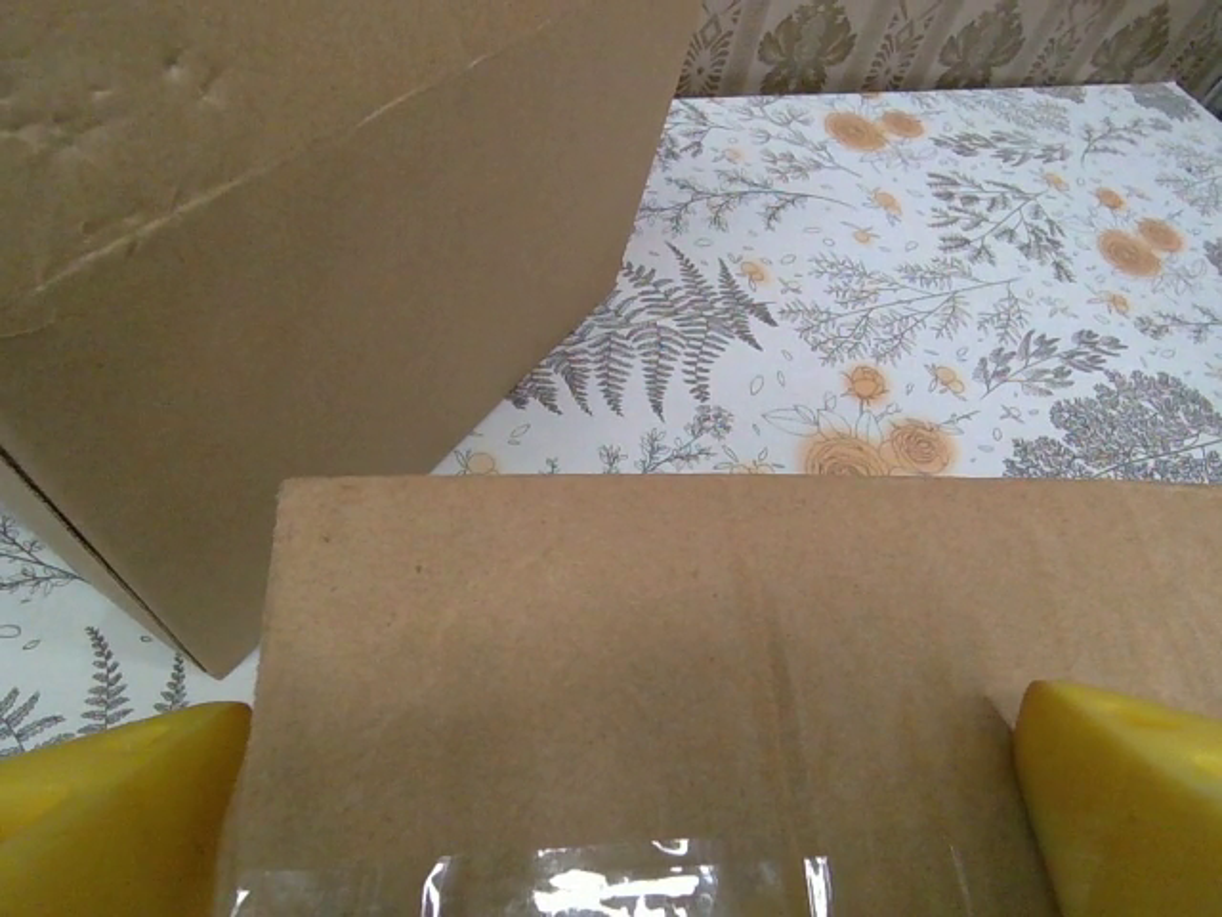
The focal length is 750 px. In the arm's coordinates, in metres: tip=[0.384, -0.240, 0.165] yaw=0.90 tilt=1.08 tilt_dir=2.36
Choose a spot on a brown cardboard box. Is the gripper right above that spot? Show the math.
Brown cardboard box: at (516, 663)
Where the gripper would land: (631, 732)
Gap right in the picture ~ -0.015 m
Gap up in the picture ~ 0.005 m
Picture right, in the arm's axes = (cos(yaw), sin(yaw)) = (cos(0.90), sin(0.90)) = (0.622, 0.783)
Picture up, in the arm's axes = (-sin(yaw), cos(yaw)) = (-0.783, 0.622)
Move = gap right * picture right + gap up * picture up = -0.015 * (0.622, 0.783) + 0.005 * (-0.783, 0.622) = (-0.013, -0.009) m
Target = tip + move = (0.384, -0.240) + (-0.013, -0.009) = (0.371, -0.249) m
Length of the move = sqrt((-0.013)**2 + (-0.009)**2) = 0.016 m
Lined up (within 0.02 m)? 0.016 < 0.02, so yes
